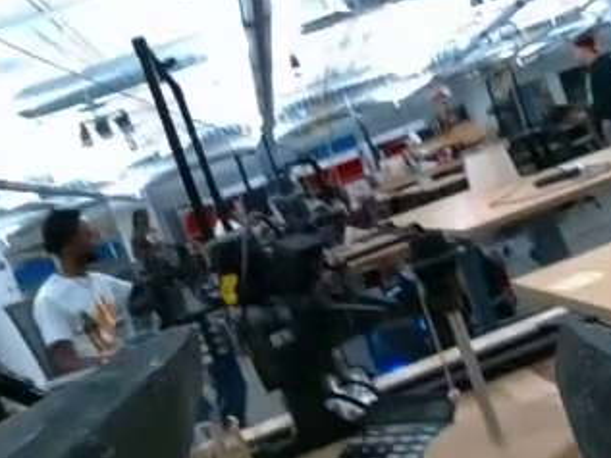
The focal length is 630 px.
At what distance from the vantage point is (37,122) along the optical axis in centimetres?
518.5

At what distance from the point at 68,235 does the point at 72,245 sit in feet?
0.148

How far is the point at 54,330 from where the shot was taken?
269.7cm

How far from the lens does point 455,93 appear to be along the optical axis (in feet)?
17.287

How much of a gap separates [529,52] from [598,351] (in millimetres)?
5743

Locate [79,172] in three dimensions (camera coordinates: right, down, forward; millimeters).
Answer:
(-1855, -467, 5229)

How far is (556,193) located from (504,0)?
389.0 centimetres

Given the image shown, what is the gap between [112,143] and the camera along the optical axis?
17.475ft

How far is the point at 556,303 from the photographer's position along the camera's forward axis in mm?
1053

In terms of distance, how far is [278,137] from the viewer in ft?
17.448

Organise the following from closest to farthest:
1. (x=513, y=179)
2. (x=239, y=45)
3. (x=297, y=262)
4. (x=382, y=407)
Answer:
1. (x=297, y=262)
2. (x=382, y=407)
3. (x=513, y=179)
4. (x=239, y=45)

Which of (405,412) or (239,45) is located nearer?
(405,412)

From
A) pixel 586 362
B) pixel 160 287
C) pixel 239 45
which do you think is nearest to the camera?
pixel 586 362

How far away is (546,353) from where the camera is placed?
0.760m

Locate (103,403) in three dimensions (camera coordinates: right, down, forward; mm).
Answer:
(-24, 21, 74)

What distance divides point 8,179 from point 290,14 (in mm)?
2671

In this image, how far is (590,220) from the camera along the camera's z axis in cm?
339.2

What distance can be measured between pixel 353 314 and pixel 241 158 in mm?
4689

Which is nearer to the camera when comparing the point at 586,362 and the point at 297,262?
the point at 586,362

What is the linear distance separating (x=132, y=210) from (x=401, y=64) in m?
2.612

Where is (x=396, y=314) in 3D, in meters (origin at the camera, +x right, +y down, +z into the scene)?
(0.084, 0.079, 0.570)

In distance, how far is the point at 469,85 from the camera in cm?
526.0

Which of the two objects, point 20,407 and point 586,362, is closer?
point 586,362
